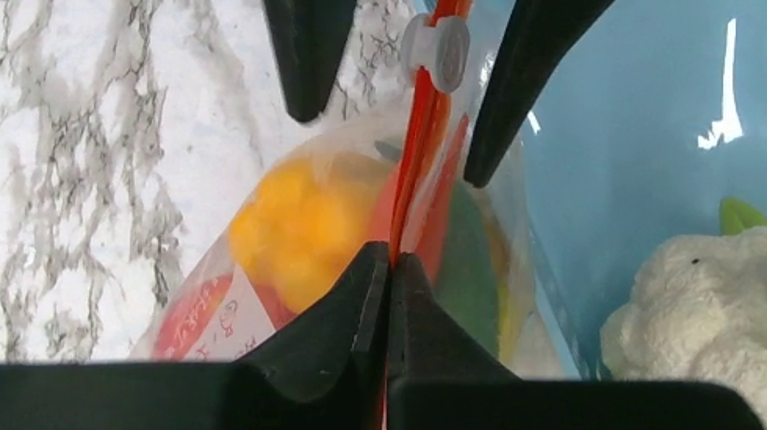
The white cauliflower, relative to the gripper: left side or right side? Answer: Right
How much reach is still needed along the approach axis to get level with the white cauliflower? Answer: Approx. 2.8cm
